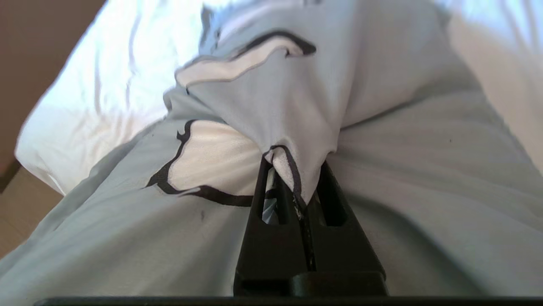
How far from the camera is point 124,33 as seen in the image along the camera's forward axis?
585mm

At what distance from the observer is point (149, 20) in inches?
22.79

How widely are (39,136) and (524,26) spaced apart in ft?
2.956

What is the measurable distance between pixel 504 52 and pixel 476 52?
1.40 inches

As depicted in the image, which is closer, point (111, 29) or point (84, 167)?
point (84, 167)

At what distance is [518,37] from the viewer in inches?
15.60

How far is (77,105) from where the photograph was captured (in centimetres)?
56.1

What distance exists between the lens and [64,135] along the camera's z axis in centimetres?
55.1

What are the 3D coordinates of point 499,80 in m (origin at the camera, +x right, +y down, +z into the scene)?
(0.328, -0.106, 0.387)

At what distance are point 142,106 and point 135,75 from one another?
78 millimetres

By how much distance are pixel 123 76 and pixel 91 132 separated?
129 mm

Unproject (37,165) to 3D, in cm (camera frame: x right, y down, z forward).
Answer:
(-49.8, 2.5, 57.3)

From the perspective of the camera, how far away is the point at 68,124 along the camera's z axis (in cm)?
55.5

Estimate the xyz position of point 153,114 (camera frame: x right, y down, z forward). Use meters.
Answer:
(-0.221, -0.074, 0.508)

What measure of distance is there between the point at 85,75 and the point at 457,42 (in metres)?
0.704

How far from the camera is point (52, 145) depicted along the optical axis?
0.555 m

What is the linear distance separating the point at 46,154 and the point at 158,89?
0.927ft

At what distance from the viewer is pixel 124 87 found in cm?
54.2

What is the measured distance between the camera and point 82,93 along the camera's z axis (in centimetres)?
56.6
